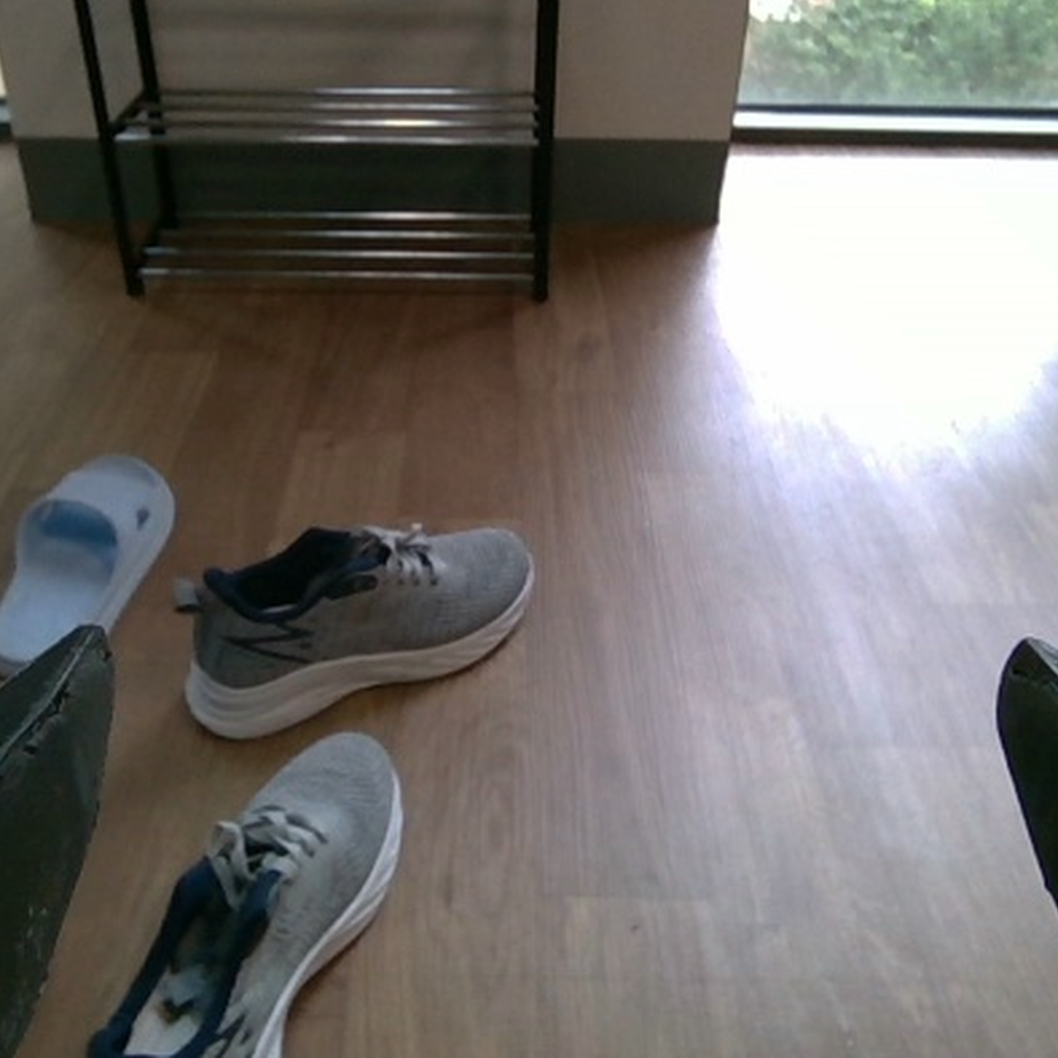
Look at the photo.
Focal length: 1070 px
Imagine arms parked at each side of the frame. Which arm, right or left, would need to stretch more to reach the crosswise shoe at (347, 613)?
[a] right
[b] left
a
Which direction, left or right, in the image should the crosswise shoe be carried to place it onto the slipper?
[a] right
[b] left
b
